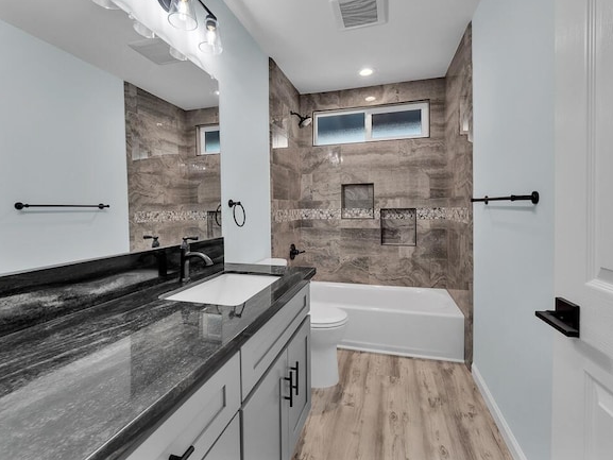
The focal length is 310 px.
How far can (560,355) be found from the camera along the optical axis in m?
0.72

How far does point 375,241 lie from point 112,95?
2.84 m

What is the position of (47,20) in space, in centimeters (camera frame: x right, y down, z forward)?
(-82, -67, 97)

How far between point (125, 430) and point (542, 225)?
4.83 feet

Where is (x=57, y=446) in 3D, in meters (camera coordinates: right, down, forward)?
(-0.36, 0.31, 0.46)

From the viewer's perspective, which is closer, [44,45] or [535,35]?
[44,45]

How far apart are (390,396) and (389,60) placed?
9.20 ft

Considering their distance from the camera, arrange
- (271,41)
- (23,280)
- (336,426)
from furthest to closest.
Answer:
1. (271,41)
2. (336,426)
3. (23,280)

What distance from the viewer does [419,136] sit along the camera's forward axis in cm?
332

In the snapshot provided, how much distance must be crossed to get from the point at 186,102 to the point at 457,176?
2.31m

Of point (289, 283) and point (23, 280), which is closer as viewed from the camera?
point (23, 280)

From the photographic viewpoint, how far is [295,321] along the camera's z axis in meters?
1.46

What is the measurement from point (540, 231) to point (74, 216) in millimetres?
1773

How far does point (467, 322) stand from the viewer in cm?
239

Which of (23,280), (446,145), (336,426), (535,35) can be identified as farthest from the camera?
(446,145)

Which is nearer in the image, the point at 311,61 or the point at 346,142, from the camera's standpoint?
the point at 311,61

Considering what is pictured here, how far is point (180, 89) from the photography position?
62.9 inches

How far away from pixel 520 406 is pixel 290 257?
7.42 feet

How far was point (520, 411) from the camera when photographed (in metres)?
1.48

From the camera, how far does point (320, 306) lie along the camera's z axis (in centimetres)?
240

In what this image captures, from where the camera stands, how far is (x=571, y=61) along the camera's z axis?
637mm

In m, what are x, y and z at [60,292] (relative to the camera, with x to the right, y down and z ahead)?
(-0.81, 0.21, 1.02)

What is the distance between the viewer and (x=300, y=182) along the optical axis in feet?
12.0
